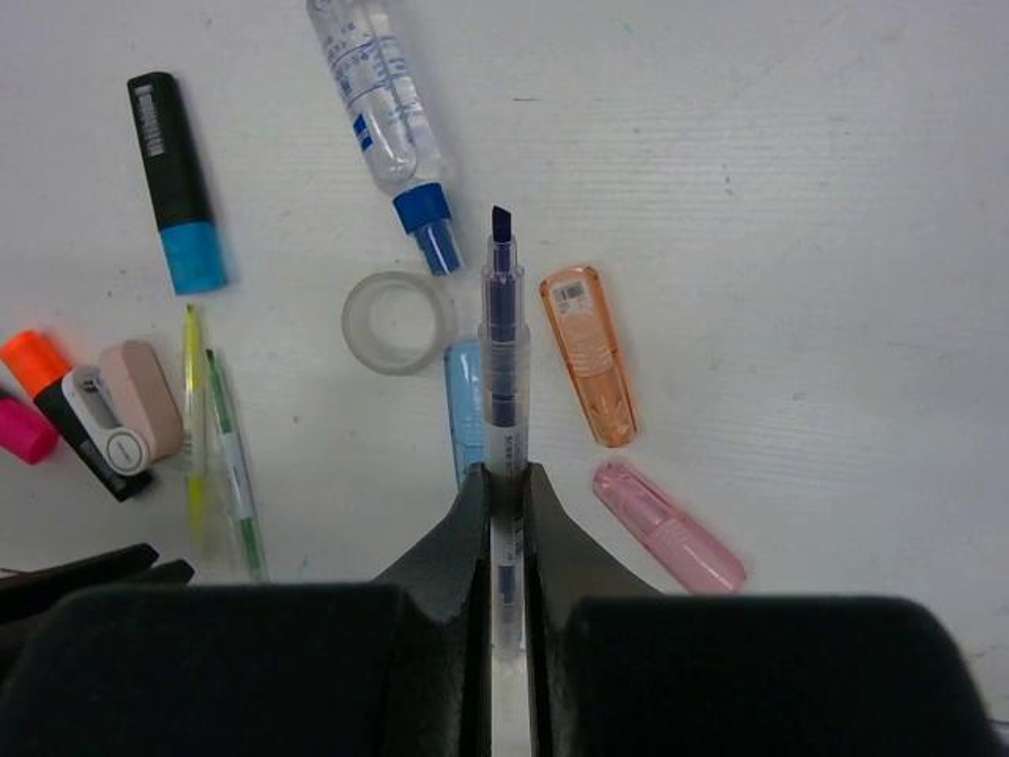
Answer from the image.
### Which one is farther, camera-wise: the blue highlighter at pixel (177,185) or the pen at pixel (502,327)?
blue highlighter

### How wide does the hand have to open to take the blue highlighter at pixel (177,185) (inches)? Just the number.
1.0

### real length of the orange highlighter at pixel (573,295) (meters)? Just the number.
0.085

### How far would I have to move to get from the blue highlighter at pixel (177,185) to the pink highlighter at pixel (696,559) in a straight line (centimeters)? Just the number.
30.6

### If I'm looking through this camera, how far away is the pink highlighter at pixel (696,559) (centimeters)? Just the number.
28.9

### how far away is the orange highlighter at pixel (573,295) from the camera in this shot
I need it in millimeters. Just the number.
275

